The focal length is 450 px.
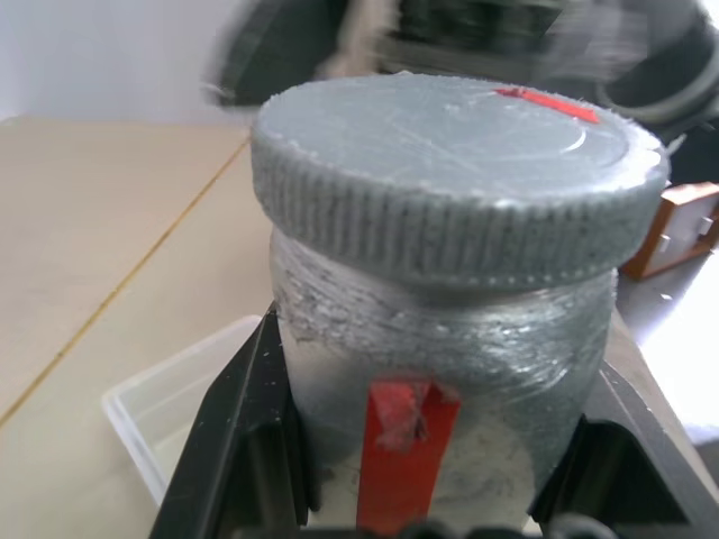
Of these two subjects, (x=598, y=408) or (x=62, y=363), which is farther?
(x=62, y=363)

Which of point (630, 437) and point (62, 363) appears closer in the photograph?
point (630, 437)

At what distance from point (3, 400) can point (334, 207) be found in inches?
12.02

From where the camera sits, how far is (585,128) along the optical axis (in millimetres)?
60

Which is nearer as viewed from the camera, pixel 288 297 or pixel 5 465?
pixel 288 297

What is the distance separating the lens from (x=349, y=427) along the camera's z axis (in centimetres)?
5.8

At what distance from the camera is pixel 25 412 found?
0.251 m

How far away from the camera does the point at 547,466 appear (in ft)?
0.206

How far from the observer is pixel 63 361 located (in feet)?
0.932

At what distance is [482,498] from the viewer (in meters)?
0.061

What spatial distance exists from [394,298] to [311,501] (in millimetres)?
39

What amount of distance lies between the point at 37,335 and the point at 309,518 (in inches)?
12.45

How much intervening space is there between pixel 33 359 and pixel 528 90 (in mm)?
332

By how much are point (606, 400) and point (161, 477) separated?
0.208 m

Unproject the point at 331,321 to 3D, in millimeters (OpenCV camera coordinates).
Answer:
(-3, 6, 55)

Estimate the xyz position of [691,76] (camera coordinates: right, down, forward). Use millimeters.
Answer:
(179, -106, 236)

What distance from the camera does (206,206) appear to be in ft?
1.476

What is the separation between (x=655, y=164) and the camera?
0.055m

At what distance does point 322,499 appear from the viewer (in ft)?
0.221

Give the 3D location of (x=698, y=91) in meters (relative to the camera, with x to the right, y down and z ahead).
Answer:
(0.186, -0.099, 0.240)

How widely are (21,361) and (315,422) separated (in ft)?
1.018
